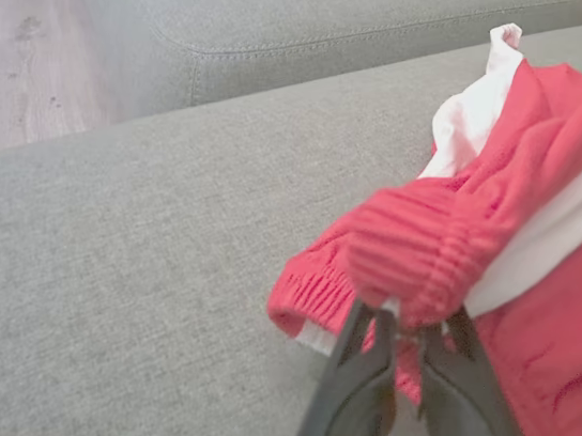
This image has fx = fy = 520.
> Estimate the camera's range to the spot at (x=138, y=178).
287 mm from the camera.
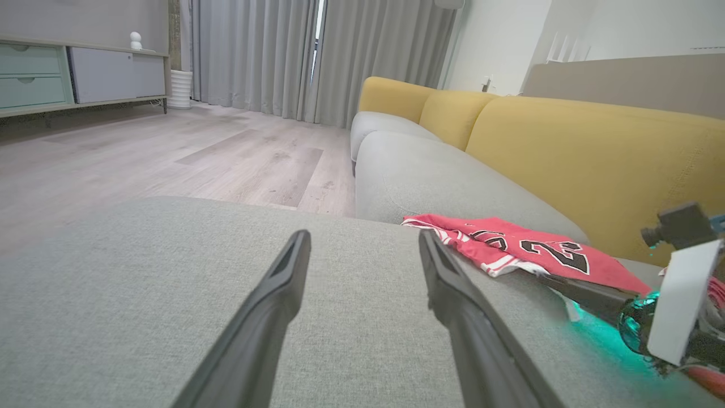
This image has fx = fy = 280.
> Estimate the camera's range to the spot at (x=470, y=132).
1641 mm from the camera.
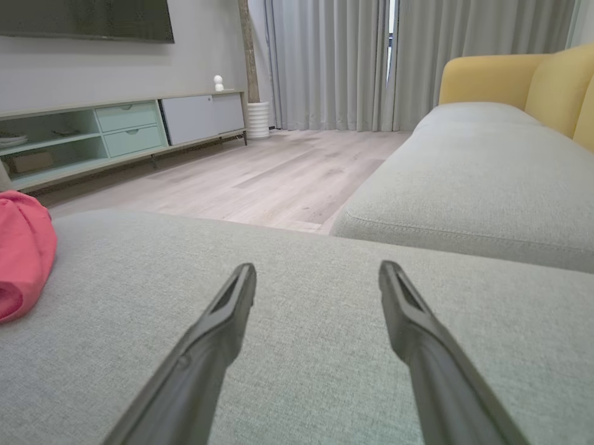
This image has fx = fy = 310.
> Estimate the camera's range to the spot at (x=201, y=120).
2527 mm from the camera.
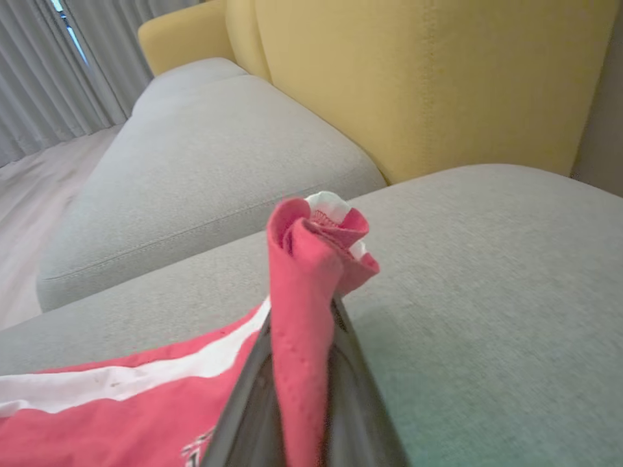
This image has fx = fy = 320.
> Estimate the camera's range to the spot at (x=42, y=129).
2900 mm from the camera.
